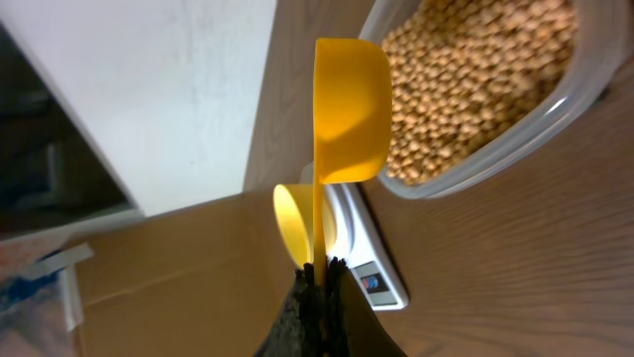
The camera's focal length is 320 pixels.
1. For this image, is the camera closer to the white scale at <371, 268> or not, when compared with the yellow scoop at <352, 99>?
Nope.
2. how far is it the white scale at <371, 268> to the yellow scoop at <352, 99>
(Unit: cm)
31.4
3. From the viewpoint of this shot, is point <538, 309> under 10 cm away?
Nope.
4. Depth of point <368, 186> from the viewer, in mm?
398
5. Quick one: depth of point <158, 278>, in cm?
107.3
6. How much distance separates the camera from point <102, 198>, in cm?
107.7
